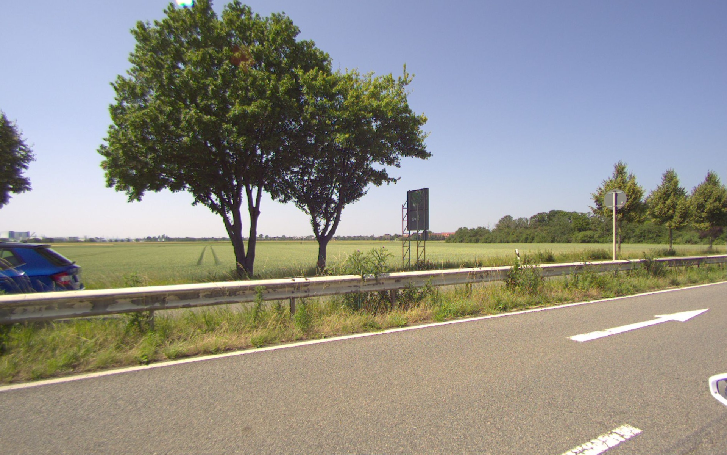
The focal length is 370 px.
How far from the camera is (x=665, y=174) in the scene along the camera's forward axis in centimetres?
4614

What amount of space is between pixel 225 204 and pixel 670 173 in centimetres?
5271

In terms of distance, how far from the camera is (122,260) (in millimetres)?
6616

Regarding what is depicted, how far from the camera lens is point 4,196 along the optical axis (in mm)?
15340

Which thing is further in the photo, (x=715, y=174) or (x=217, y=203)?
(x=715, y=174)

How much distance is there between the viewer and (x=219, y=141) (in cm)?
1827

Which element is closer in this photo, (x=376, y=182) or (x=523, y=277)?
(x=523, y=277)

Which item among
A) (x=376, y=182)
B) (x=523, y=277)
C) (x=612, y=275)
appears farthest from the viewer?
(x=376, y=182)

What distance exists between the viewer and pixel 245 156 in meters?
18.7

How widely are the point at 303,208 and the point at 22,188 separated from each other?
40.7 feet

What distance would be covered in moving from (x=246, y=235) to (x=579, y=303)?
1652 cm

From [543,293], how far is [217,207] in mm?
15528

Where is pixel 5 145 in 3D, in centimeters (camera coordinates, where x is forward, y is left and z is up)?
(1558, 1509, 340)

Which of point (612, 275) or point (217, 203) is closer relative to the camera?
point (612, 275)

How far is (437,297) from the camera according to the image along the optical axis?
7144 millimetres

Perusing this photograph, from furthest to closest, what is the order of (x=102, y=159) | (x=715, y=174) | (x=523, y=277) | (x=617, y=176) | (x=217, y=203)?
(x=715, y=174), (x=617, y=176), (x=217, y=203), (x=102, y=159), (x=523, y=277)

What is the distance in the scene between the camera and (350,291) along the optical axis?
6.78 meters

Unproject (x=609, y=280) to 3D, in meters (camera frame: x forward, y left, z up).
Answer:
(9.50, -6.20, -1.22)

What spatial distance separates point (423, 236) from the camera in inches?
825

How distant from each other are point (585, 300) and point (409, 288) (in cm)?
406

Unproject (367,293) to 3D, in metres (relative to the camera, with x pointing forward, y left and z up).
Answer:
(6.80, -0.02, -1.10)

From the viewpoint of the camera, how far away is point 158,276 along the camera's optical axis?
23.1ft

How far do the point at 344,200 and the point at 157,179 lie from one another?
9600 mm
